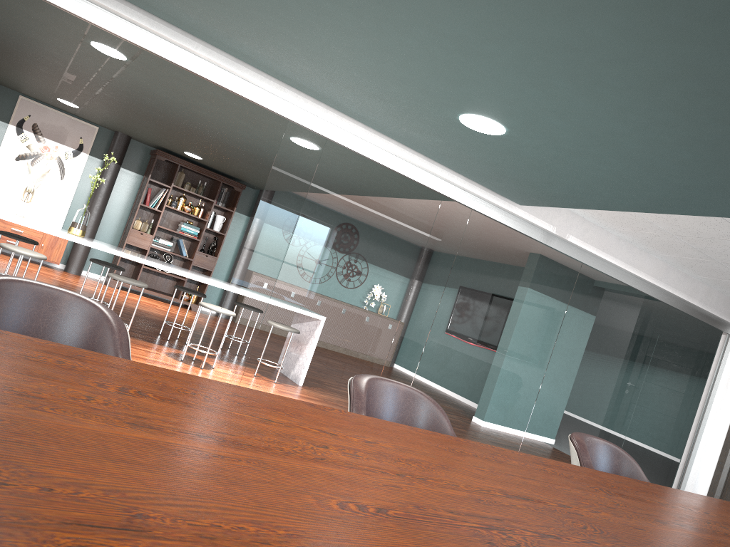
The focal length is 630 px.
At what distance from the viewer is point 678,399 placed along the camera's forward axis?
20.3ft

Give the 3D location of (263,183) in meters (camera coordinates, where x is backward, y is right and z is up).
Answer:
(-8.74, -1.40, 1.25)

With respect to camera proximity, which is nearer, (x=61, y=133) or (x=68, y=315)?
(x=68, y=315)

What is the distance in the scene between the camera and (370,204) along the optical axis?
4237mm

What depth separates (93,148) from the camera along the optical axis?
8.70 meters

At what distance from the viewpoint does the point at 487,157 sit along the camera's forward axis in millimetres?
3772

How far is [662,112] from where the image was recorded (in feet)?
7.87

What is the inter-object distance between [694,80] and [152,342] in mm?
4779

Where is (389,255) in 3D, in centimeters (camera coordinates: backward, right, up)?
(-436, 17, 13)

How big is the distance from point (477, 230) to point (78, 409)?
4.03m

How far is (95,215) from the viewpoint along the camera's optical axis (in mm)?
8595

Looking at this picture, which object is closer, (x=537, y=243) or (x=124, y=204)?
(x=537, y=243)

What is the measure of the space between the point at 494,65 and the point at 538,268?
2.81 m

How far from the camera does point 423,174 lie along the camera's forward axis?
14.4 feet

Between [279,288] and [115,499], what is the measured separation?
3.35m

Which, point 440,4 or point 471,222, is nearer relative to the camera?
point 440,4

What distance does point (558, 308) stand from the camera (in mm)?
5226

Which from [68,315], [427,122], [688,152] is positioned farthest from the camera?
[427,122]

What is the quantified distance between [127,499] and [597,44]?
6.53ft

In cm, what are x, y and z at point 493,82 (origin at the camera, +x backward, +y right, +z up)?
(-266, 54, 80)

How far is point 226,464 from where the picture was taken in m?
0.90

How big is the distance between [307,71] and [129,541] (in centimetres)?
307

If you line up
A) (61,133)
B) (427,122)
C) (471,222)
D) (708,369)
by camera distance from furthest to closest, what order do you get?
(61,133)
(708,369)
(471,222)
(427,122)
